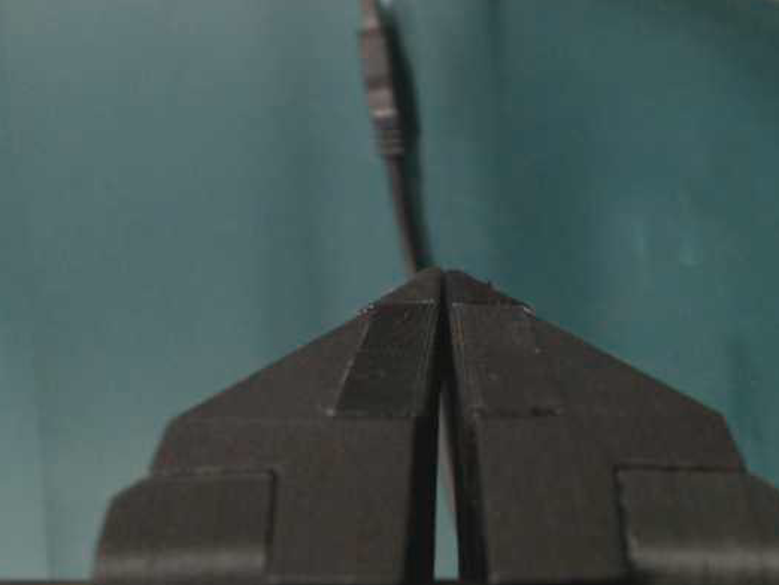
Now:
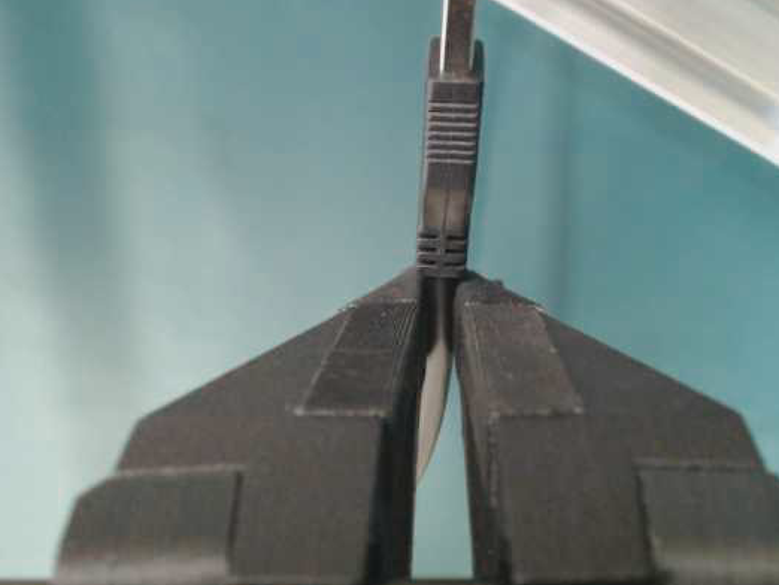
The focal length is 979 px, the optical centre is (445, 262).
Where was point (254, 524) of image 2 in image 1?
on the gripper
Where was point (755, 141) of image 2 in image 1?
out of view
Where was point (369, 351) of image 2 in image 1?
on the gripper
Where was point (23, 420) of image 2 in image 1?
out of view
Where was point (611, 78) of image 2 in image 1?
out of view
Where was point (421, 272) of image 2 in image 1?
moved
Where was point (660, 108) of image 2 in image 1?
out of view
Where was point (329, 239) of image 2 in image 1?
out of view
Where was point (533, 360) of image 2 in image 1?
on the gripper
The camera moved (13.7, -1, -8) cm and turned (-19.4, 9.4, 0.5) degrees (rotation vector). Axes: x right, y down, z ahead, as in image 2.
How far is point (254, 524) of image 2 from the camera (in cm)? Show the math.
In image 1: it moves with the camera, so can't triangulate
Estimated depth ≈ 7.1 cm
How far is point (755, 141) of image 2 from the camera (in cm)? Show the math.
In image 1: out of view, so can't triangulate
Estimated depth ≈ 36.5 cm
